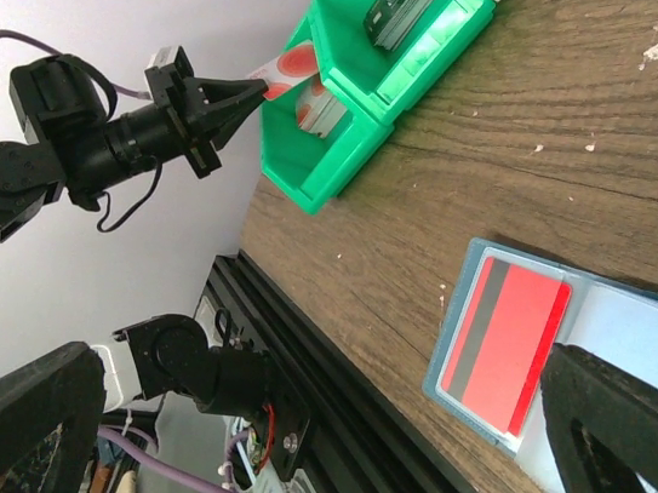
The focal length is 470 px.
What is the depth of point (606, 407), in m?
0.073
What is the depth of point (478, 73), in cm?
35.8
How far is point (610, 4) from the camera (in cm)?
27.7
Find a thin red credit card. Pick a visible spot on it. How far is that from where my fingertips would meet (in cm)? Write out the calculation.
Where the fingertips would meet: pixel (322, 372), depth: about 9.5 cm
Thin red credit card: pixel (515, 311), depth: about 25.8 cm
Ahead = object depth - fingertip depth = 25.8 - 9.5 = 16.3 cm
Right of the fingertips: about 10.8 cm
Down from the fingertips: about 2.6 cm
Distance = sqrt(ahead^2 + right^2 + down^2) = sqrt(16.3^2 + 10.8^2 + 2.6^2) = 19.7 cm
